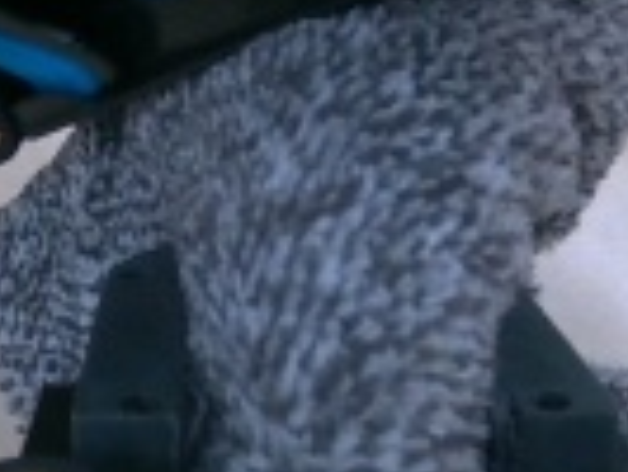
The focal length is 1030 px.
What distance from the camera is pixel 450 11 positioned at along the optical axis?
0.086 meters

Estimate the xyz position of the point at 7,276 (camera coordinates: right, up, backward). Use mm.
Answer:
(-34, -4, -111)

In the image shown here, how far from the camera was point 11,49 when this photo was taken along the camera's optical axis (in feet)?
0.347

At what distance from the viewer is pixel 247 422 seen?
0.078 meters

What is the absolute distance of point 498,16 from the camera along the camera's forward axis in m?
0.087

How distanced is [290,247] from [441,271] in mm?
12

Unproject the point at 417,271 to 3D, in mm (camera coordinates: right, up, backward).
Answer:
(8, -3, -79)

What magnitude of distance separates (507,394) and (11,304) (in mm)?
57

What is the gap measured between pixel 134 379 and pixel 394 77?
32 mm

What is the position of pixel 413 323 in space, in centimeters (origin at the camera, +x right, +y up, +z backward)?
(0.7, -0.7, -7.8)

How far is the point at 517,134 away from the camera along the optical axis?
8.4 cm

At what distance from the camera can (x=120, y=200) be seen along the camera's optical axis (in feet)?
0.320

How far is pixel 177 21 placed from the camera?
85mm

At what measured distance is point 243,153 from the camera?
86 mm

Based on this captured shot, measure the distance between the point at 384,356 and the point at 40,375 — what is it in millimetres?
45

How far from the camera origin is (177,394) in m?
0.077
